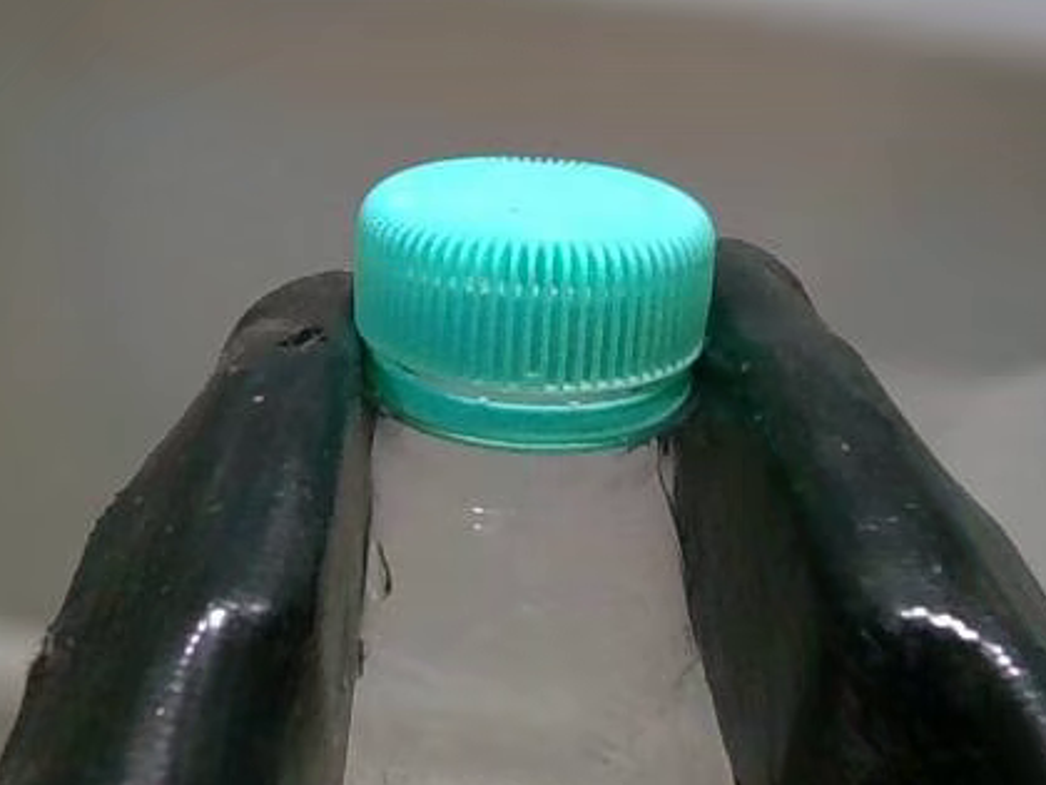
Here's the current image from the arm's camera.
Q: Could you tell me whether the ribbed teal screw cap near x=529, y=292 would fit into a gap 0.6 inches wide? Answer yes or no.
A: No.
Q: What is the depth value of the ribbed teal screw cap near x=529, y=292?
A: About 2.8 inches.
